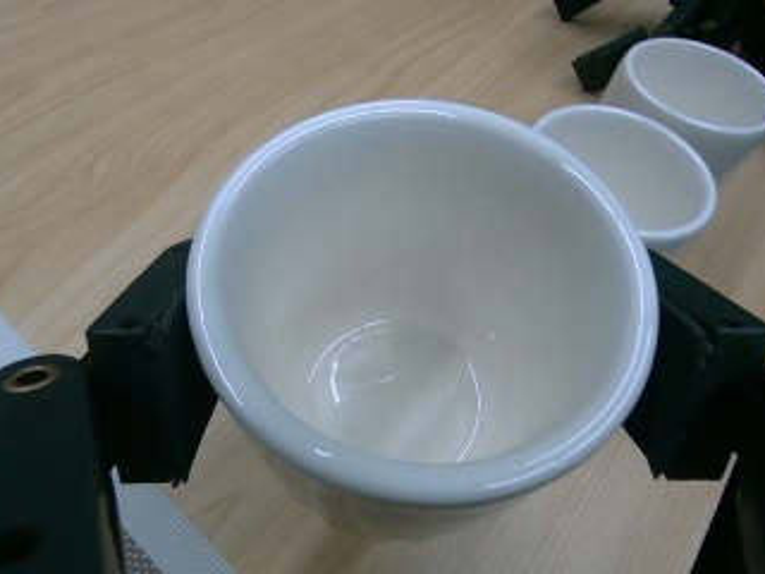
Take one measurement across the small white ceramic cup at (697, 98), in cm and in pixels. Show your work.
True span ~ 6.0 cm
Opposite edges: (630, 53), (758, 140)
Apparent span = sqrt((758 - 630)**2 + (140 - 53)**2) = 155 px
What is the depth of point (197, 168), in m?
0.247
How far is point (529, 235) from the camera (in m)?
0.098
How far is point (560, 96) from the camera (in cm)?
31.2
